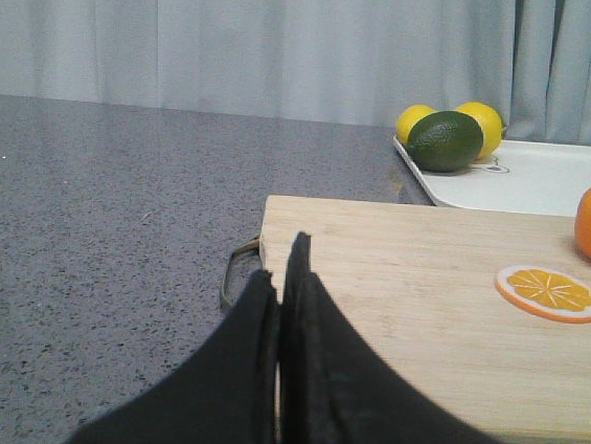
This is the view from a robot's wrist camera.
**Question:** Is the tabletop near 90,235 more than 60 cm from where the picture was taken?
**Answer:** No

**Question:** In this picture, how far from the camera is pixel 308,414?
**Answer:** Around 7.5 cm

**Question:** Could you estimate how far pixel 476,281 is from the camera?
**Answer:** Around 31.5 cm

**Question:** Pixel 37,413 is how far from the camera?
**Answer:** Around 21.4 cm

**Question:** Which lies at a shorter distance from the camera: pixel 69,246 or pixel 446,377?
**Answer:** Pixel 446,377

